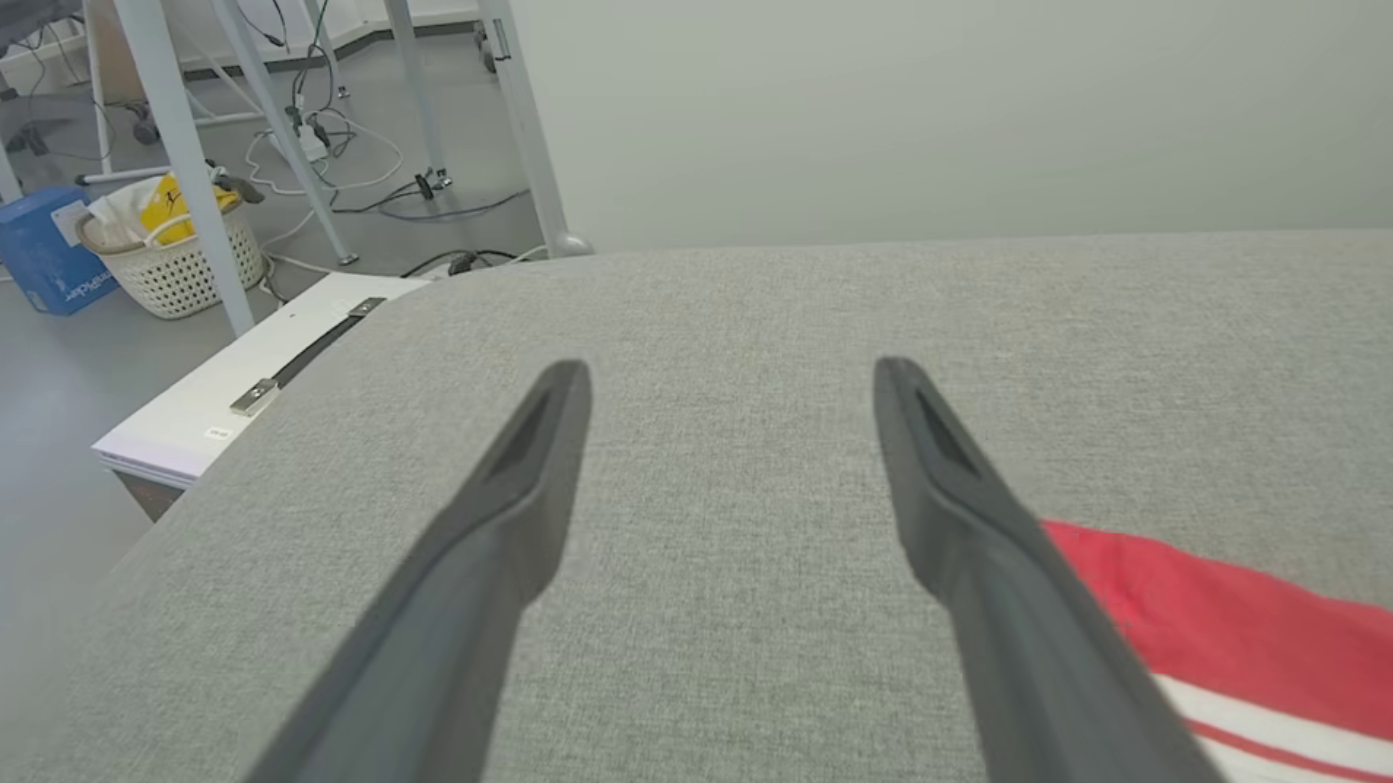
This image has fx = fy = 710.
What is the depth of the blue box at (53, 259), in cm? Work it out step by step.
True span ~ 23.1 cm
Endpoints: (25, 196), (75, 309)
Span in pixels = sqrt((75 - 25)**2 + (309 - 196)**2) = 124 px
Depth = focal length * true span / span in pixels = 710 * 23.1 / 124 = 132.3 cm
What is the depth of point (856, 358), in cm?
31.7
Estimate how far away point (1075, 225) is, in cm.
61.8
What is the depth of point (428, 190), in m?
1.586
